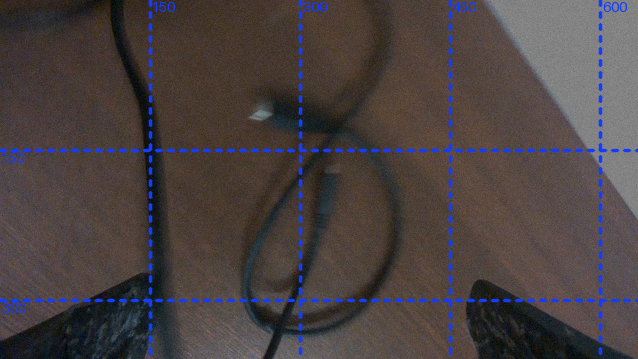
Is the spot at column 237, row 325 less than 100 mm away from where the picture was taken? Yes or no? No.
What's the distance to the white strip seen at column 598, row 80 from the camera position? 261 mm.
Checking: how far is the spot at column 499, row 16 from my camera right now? 270 mm.
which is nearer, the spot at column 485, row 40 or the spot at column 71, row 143 The spot at column 71, row 143.
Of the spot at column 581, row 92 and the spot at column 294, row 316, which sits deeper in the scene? The spot at column 581, row 92.
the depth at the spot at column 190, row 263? 203 mm.
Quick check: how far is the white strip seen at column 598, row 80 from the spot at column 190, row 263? 342 mm.
